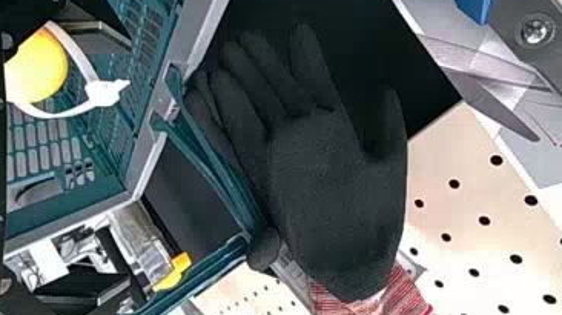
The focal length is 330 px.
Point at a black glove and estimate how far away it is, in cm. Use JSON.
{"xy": [323, 165], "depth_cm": 20.8}
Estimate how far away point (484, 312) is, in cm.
23.2
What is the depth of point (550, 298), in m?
0.202
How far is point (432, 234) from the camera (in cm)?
23.9
